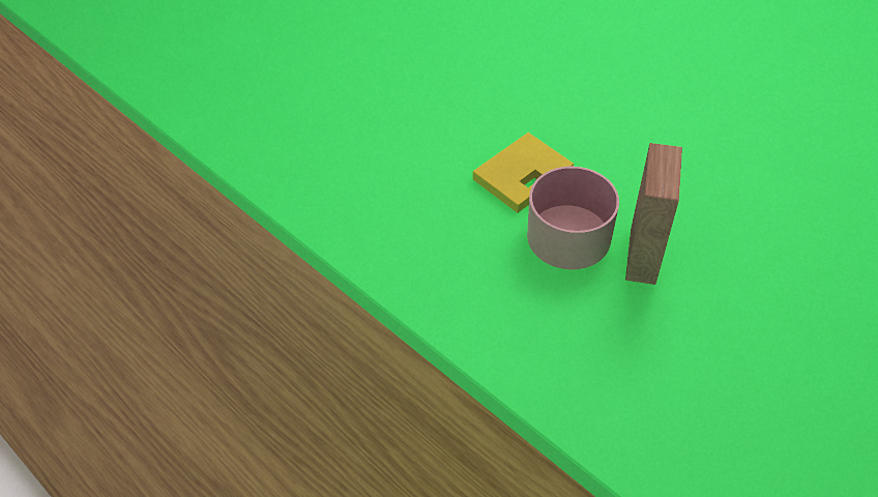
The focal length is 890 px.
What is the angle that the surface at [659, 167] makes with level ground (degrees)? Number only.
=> 0
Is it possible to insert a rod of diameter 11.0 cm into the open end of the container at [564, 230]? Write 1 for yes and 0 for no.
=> 0
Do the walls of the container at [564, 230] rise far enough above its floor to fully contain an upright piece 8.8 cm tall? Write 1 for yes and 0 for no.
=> 0
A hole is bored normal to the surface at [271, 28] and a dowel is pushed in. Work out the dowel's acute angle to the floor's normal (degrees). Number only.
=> 0
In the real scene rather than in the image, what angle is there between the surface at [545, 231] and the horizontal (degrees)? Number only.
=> 90
